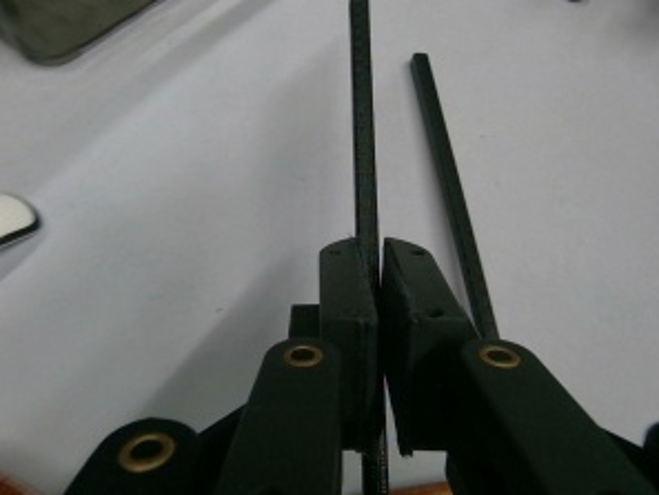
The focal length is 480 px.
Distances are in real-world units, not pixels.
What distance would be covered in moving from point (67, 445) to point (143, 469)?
0.075 m

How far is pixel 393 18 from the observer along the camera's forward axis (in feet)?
0.672

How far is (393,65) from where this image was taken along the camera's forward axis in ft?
0.628

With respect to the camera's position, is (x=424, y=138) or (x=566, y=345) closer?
(x=566, y=345)

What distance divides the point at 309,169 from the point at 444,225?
1.91 inches

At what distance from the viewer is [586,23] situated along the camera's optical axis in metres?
0.228

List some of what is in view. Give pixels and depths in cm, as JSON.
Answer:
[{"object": "black chopstick", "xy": [362, 116], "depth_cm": 11.9}]

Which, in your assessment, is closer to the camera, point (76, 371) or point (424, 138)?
point (76, 371)

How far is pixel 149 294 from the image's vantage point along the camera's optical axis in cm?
13.3

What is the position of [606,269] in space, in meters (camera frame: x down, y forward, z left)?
(0.008, 0.163, -0.094)

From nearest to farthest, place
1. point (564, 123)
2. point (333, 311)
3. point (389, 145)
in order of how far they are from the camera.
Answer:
point (333, 311) → point (389, 145) → point (564, 123)

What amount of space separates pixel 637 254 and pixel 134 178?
6.76 inches

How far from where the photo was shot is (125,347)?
0.411 ft

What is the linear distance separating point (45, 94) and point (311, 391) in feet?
0.485

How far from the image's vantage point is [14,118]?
0.151m

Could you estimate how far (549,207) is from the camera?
0.563 feet

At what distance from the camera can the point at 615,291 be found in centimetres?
16.0

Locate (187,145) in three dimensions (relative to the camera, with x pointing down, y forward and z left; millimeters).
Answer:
(-33, 157, 46)
